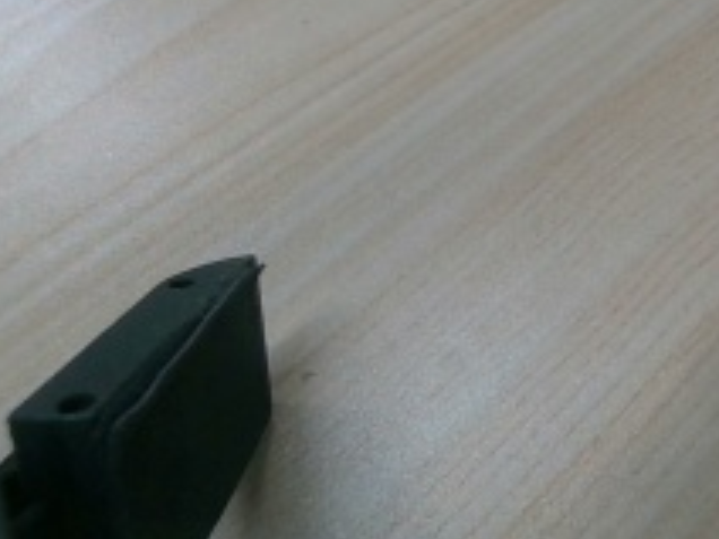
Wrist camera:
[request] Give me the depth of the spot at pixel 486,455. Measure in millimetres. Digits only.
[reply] 102
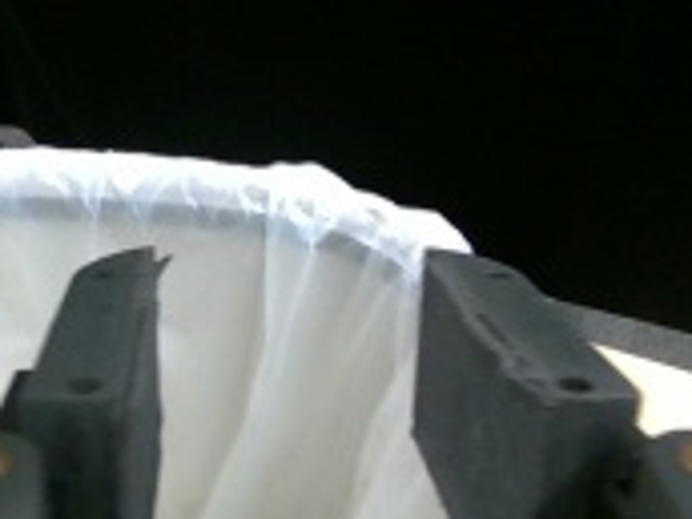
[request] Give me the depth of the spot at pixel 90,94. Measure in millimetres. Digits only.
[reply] 1509
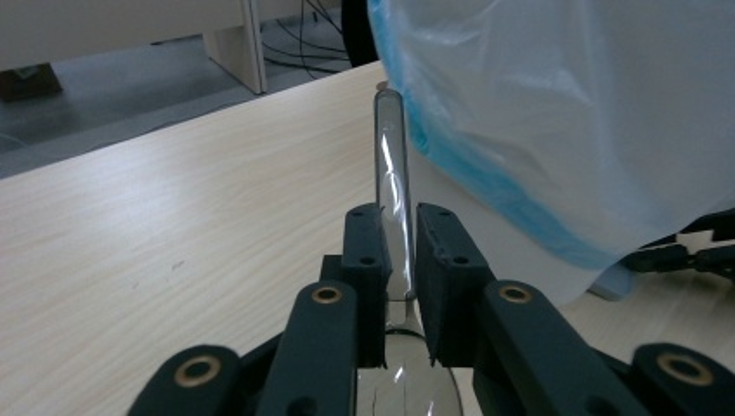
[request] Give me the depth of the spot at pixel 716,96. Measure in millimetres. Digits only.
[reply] 151
